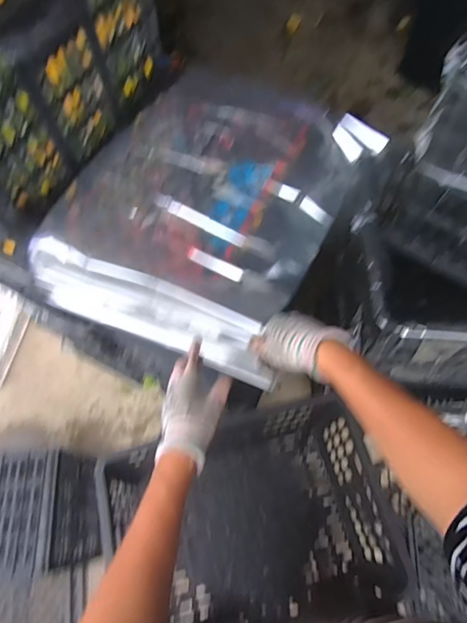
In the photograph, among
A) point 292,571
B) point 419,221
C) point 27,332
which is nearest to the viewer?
point 419,221

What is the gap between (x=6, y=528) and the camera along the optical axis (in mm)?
995

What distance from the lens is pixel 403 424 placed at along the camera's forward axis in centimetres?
38.5

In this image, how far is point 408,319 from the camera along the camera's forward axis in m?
0.932

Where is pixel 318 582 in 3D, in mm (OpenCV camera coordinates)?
(182, 583, 878)

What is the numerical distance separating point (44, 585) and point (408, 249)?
135.0cm

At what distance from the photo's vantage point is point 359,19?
223.1cm

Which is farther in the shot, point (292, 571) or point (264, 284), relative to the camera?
point (292, 571)

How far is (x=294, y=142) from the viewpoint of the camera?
74.2 centimetres

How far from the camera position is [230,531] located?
3.064 feet

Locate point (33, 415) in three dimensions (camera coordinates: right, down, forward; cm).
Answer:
(-70.8, 36.7, 143.9)

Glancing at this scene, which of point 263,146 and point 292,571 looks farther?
point 292,571

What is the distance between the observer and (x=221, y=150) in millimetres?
747

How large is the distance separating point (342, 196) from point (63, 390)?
3.921ft

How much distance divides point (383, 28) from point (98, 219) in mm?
2162

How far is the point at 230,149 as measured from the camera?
0.747 meters

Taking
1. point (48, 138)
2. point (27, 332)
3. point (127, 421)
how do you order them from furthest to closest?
1. point (27, 332)
2. point (127, 421)
3. point (48, 138)

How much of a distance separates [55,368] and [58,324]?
573 millimetres

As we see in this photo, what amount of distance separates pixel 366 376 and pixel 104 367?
1.227m

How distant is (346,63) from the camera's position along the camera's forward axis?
216.3 cm

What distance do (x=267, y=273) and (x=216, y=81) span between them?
0.462 meters

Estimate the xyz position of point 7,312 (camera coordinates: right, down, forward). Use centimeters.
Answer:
(-85.1, 0.3, 153.6)

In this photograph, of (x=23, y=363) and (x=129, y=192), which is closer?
(x=129, y=192)
